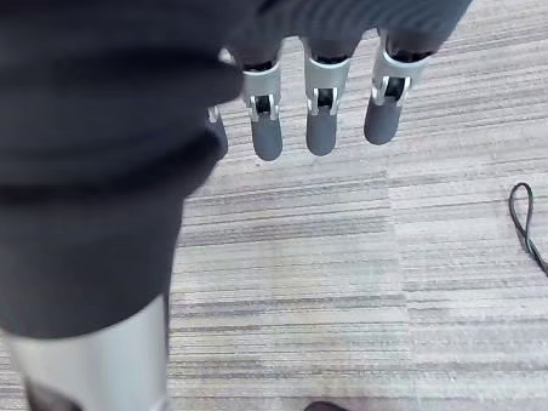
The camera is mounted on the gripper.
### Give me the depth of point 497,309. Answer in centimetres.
I'd estimate 52.4 cm.

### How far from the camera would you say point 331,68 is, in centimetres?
It's 15.8 cm away.

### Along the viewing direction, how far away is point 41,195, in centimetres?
6.4 cm or so.

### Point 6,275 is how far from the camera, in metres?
Close to 0.070 m.

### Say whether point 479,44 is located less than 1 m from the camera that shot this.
yes

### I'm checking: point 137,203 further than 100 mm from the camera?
no

